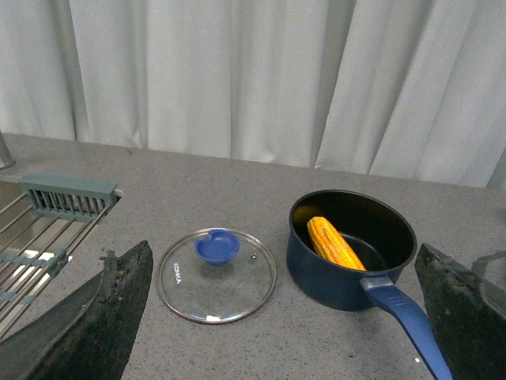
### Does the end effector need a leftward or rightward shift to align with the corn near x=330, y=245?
Right

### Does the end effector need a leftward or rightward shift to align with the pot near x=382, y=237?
Right

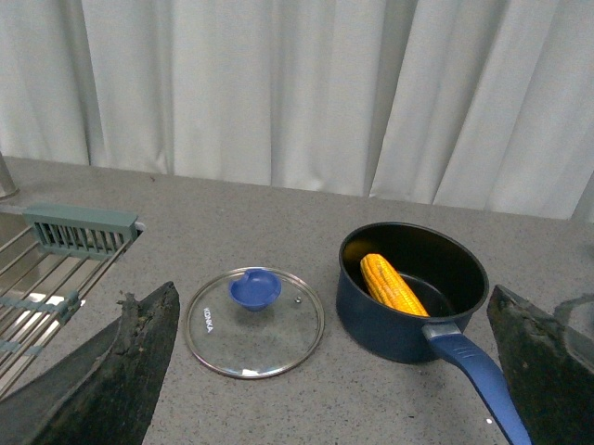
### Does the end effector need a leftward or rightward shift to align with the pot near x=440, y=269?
Right

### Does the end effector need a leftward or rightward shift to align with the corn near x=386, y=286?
Right

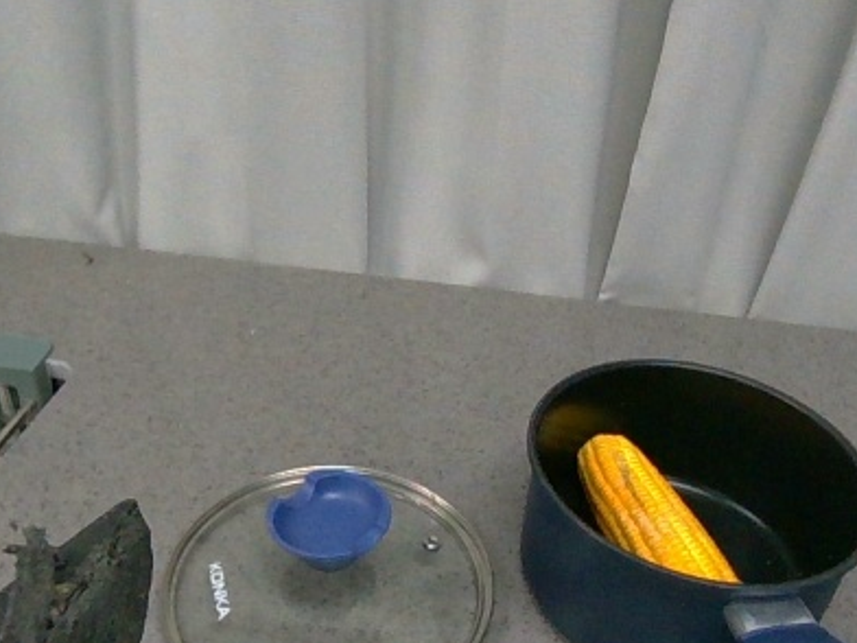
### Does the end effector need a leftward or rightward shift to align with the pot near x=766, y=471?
Right

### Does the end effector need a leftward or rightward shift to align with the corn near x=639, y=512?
Right

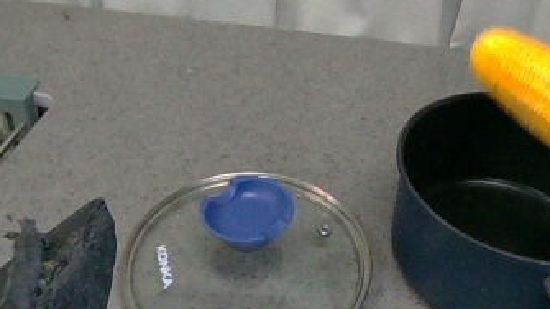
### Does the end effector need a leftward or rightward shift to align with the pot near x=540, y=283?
Right

